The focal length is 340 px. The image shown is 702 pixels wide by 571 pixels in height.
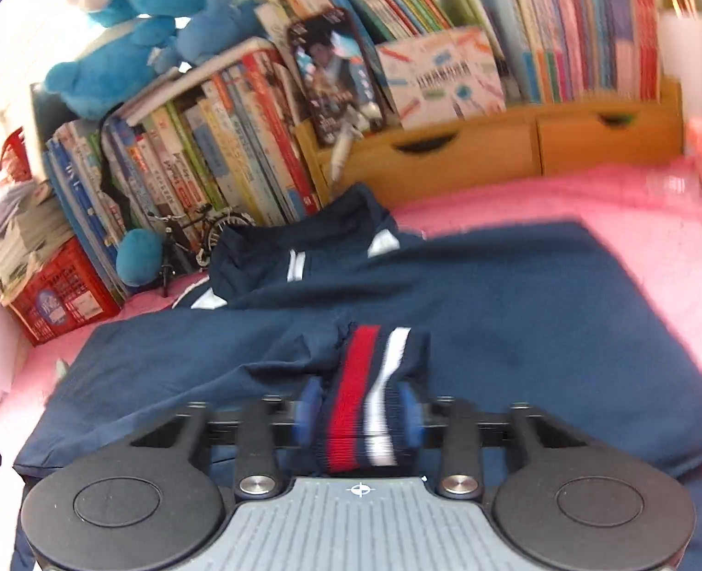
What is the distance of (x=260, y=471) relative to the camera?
62 mm

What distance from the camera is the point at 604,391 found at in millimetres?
118

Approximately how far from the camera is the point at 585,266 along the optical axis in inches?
7.47

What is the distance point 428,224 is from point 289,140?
0.574ft

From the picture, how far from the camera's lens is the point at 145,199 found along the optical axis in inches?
16.24

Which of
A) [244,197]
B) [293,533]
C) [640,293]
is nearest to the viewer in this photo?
[293,533]

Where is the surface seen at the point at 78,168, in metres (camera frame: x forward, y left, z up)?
(0.350, 0.376, 0.166)

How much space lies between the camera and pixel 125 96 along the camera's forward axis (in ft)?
1.116

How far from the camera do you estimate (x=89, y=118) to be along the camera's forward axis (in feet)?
1.114

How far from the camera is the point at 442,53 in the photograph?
286 millimetres

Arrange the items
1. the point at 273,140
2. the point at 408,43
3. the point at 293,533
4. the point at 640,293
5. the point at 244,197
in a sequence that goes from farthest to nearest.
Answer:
the point at 244,197
the point at 273,140
the point at 408,43
the point at 640,293
the point at 293,533

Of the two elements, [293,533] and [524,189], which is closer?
[293,533]

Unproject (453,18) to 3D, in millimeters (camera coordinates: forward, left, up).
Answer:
(317, -120, 328)

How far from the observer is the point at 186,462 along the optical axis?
0.060m

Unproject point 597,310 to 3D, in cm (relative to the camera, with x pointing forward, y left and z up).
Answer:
(15.7, -13.6, -1.2)

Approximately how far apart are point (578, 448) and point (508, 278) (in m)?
0.162

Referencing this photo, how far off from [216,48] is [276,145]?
0.159m

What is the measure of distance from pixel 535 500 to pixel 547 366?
11.8cm

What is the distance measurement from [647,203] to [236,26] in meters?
0.500

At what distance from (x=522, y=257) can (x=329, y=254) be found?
17.6 centimetres

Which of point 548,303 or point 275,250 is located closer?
point 548,303

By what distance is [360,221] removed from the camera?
0.327m

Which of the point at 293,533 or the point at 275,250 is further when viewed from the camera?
the point at 275,250
